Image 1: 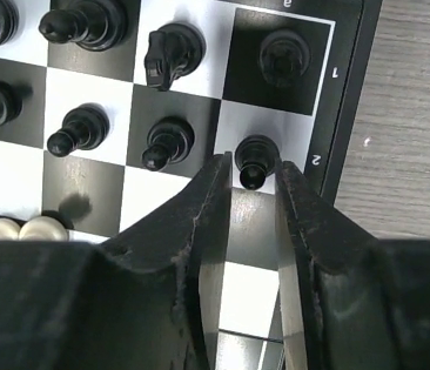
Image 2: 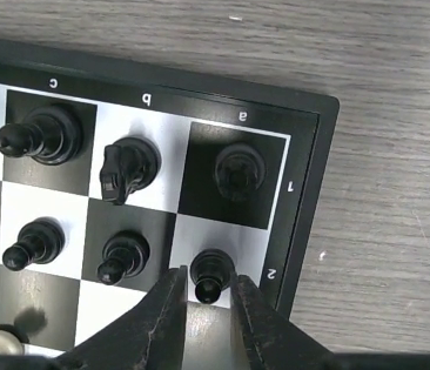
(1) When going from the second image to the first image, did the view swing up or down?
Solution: down
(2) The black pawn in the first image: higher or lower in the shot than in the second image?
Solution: higher
